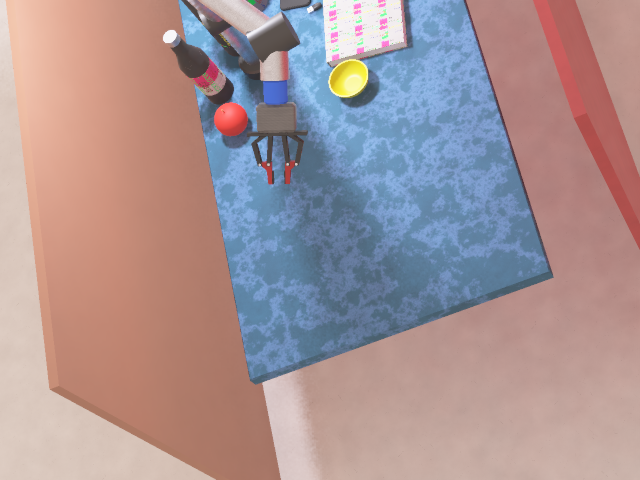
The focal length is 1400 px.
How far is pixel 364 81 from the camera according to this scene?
9.254ft

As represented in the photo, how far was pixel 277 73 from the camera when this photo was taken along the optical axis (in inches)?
93.15

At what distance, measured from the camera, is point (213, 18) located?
2733 mm

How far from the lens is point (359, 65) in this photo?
111.17 inches

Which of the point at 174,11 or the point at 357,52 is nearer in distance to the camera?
the point at 357,52

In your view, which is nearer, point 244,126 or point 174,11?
point 244,126

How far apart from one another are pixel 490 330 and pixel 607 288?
0.292m

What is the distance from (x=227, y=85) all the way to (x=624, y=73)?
3.567ft

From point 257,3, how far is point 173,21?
968 mm

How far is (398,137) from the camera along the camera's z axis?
2.745m

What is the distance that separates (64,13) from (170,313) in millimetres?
719

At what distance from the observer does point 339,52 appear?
2854 millimetres

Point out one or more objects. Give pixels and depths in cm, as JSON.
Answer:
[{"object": "bottle", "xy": [200, 69], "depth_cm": 283.4}]

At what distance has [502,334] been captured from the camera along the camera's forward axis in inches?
130.26

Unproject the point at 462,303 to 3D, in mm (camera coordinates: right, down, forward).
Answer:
(260, 116, 2553)

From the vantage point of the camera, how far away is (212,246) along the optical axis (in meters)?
3.526

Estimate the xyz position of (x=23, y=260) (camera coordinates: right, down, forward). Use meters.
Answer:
(-0.840, 0.058, 3.961)

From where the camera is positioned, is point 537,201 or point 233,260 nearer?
point 233,260
